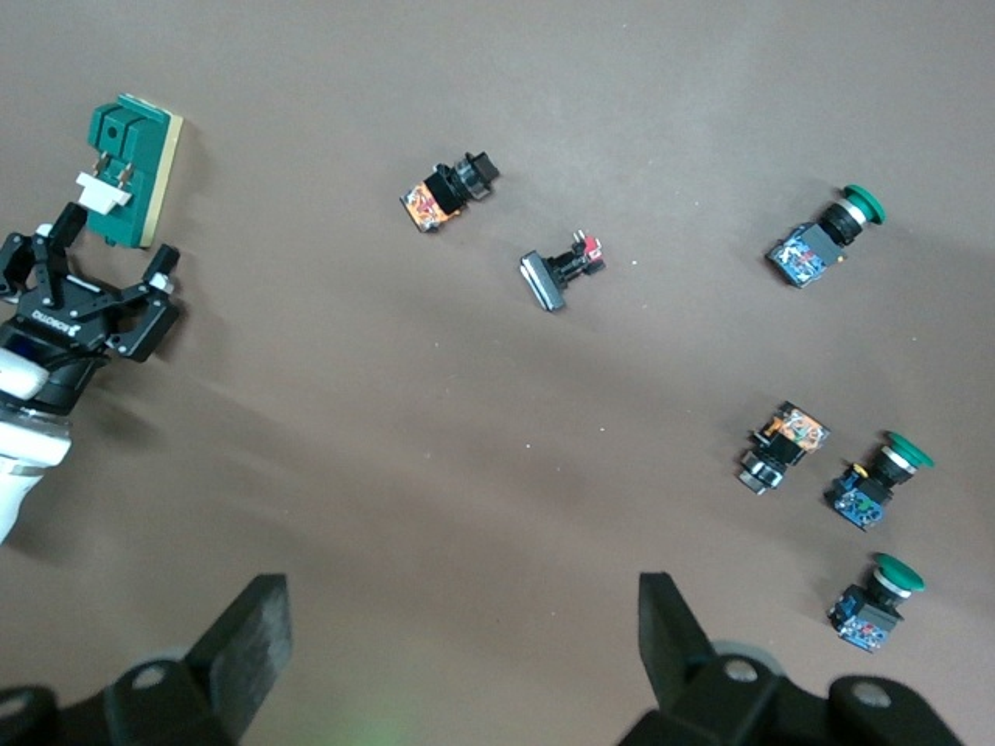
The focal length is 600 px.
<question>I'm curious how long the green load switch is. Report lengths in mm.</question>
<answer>123 mm</answer>
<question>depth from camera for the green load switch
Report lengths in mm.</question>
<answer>479 mm</answer>
